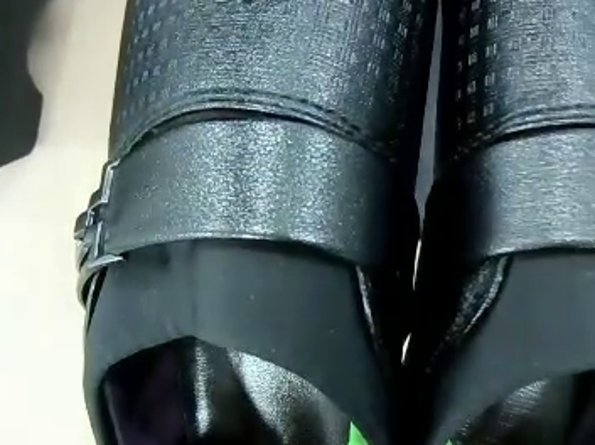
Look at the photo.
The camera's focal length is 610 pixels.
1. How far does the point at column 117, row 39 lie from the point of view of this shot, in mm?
~386 mm
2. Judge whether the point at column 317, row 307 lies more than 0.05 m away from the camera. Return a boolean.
true
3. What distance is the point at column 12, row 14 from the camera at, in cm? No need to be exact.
~34 cm
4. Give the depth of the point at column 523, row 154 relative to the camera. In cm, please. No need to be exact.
~10 cm
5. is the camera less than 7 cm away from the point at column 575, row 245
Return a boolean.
false
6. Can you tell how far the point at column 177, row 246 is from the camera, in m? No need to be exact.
~0.11 m
